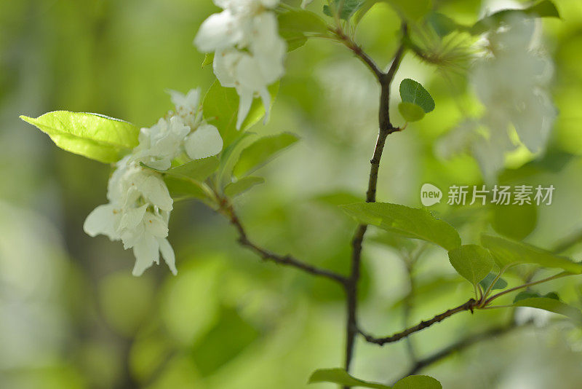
object length the blurred white blossom near (149, 186) (centimetres) = 10
object length the leaf stem near (525, 286) (centimetres) = 4
distant one of the green leaf near (89, 134), the flower petal near (218, 32) = green leaf
